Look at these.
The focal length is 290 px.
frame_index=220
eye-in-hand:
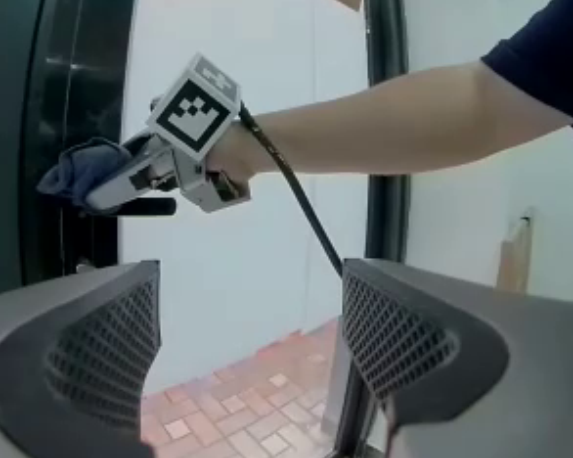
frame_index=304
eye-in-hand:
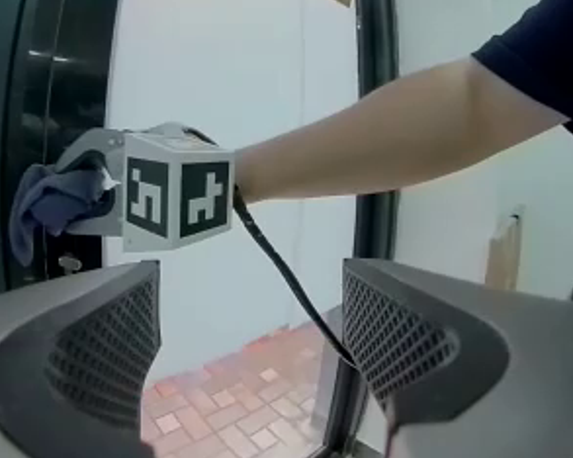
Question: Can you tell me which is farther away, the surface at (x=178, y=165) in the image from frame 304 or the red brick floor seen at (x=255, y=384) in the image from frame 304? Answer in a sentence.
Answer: It's the red brick floor seen at (x=255, y=384) in the image from frame 304.

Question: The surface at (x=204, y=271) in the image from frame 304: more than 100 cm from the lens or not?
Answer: Nope

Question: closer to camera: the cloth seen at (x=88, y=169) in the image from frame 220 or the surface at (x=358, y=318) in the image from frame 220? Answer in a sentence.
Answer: That's the surface at (x=358, y=318) in the image from frame 220.

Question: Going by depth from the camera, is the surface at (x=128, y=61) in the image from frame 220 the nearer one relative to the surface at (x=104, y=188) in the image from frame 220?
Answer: Nope

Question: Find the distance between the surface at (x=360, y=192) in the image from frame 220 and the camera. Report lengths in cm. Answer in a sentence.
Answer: The camera is 82.0 cm from the surface at (x=360, y=192) in the image from frame 220.

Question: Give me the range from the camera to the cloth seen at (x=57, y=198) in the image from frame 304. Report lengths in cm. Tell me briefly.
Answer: Depth: 22.6 cm.

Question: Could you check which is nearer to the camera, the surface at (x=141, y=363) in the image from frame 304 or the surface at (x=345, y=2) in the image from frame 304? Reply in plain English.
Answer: The surface at (x=141, y=363) in the image from frame 304, I think.

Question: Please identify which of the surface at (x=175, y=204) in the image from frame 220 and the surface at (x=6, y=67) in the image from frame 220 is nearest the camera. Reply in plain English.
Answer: Going with the surface at (x=6, y=67) in the image from frame 220.

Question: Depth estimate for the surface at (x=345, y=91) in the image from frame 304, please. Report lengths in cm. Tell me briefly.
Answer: Roughly 71.7 cm.

